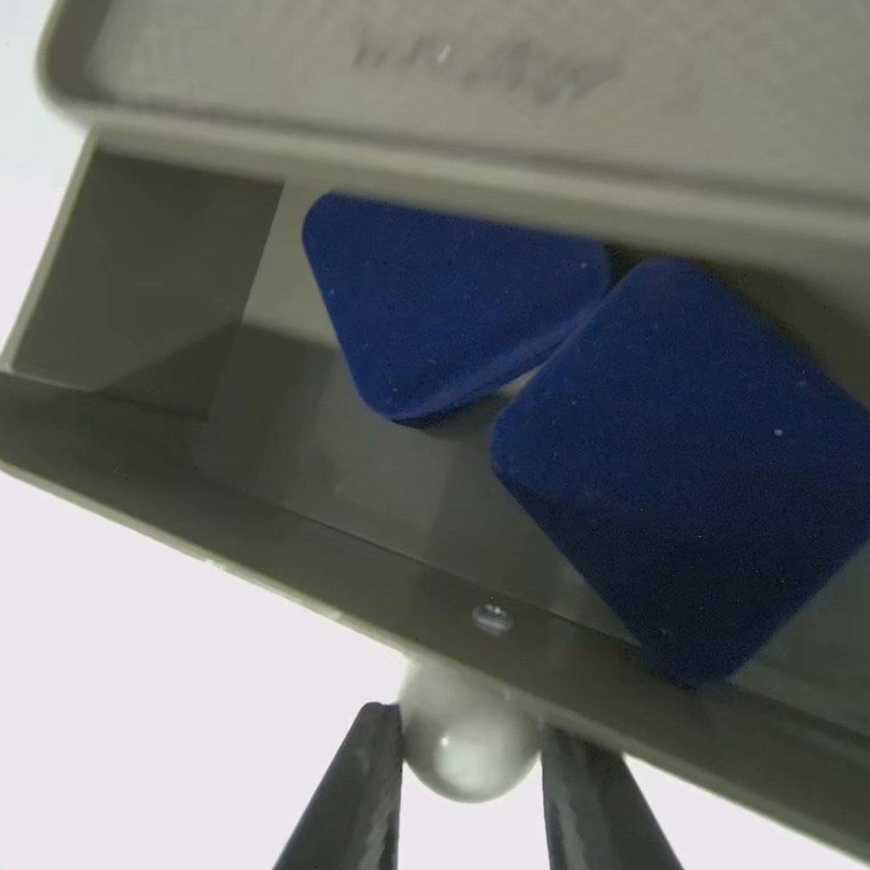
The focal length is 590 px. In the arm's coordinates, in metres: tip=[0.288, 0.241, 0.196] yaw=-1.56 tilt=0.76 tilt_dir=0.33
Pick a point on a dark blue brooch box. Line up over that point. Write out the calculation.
Dark blue brooch box: pixel (447, 316)
Going straight down, the gripper lands at: (466, 718)
Gap right in the picture ≈ -0.008 m
Gap up in the picture ≈ 0.070 m
Picture right, in the arm's axes = (cos(yaw), sin(yaw)) = (cos(-1.56), sin(-1.56)) = (0.011, -1.000)
Picture up, in the arm's axes = (-sin(yaw), cos(yaw)) = (1.000, 0.011)
Move = gap right × picture right + gap up × picture up = -0.008 × (0.011, -1.000) + 0.070 × (1.000, 0.011) = (0.070, 0.009) m
Goal = tip + move = (0.288, 0.241) + (0.070, 0.009) = (0.358, 0.250) m
Distance to move = √(0.070² + 0.009²) = 0.071 m
Already lined up (within 0.02 m)? 0.071 ≥ 0.02, so no
